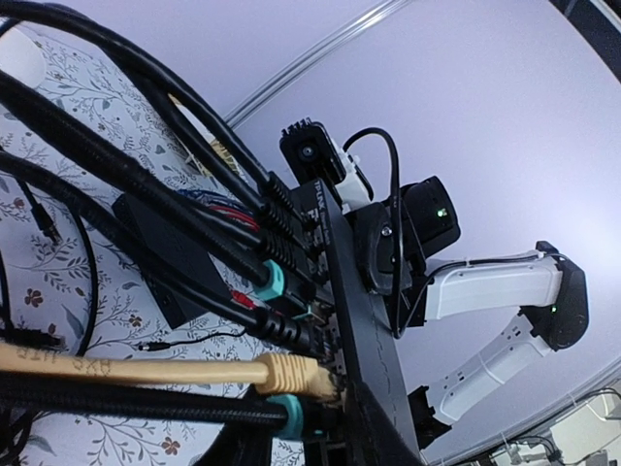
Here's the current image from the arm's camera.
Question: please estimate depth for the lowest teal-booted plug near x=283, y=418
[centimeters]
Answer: Close to 7.4 centimeters.

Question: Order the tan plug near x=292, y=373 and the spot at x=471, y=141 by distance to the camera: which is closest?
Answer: The tan plug near x=292, y=373 is nearer.

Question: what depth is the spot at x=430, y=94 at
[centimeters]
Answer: Roughly 68.5 centimeters.

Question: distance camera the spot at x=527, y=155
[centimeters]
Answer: 60.7 centimeters.

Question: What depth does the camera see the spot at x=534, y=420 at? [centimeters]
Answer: Maybe 54.6 centimeters.

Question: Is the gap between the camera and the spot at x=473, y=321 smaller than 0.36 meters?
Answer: no

